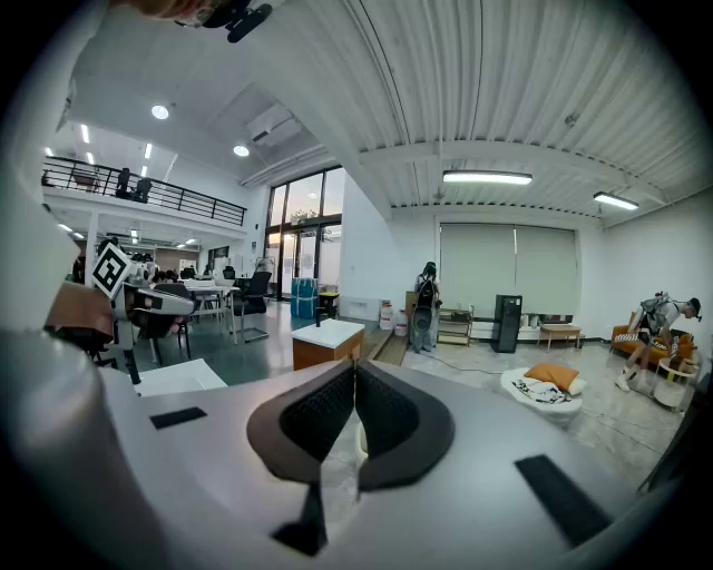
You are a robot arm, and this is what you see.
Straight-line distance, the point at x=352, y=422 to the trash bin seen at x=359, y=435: 0.4m.
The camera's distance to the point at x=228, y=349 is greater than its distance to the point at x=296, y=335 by 0.5m.
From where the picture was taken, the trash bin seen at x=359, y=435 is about 0.7m away.
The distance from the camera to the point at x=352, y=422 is 1.1m.
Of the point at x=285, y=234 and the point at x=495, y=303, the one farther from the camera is the point at x=285, y=234.
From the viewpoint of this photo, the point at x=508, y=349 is 2.3m away.
